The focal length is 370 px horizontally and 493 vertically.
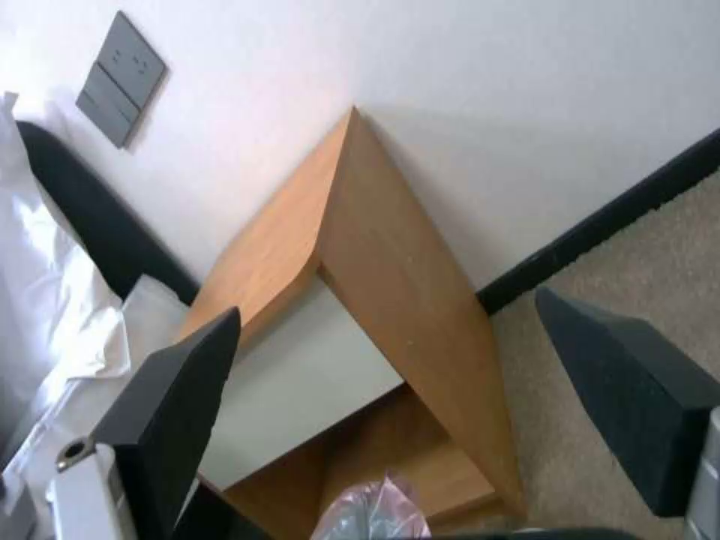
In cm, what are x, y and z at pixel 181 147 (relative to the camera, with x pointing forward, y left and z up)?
(67.8, 33.4, 17.4)

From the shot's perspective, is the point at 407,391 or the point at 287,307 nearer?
the point at 287,307

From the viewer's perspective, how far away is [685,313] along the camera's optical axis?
524 mm

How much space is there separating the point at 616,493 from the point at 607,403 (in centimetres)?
50.9

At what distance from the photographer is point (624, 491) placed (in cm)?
46.7

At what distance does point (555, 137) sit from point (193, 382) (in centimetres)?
65.3

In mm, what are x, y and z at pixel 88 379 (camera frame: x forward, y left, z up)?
(576, 432, -128)

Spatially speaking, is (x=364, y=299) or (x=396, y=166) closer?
(x=364, y=299)

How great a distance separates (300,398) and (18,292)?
532mm

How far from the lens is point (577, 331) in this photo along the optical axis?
3.89 inches

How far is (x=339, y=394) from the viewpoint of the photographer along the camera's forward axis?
43.7 centimetres

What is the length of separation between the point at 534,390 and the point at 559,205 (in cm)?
25.2

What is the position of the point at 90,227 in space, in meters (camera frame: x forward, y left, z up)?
(0.695, 0.518, 0.063)

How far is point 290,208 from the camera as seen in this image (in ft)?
1.695

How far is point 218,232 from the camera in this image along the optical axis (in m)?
0.758

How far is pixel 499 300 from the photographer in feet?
2.485

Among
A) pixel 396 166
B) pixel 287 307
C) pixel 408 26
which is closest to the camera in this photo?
pixel 287 307

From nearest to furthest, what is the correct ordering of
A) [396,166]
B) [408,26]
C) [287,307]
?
[287,307] → [408,26] → [396,166]

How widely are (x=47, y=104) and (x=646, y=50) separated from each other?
1.001m

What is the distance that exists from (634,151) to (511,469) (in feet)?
1.434

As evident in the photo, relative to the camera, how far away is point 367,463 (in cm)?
69.6

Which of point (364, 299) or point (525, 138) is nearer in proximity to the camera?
point (364, 299)

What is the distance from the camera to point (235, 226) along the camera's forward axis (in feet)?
2.445
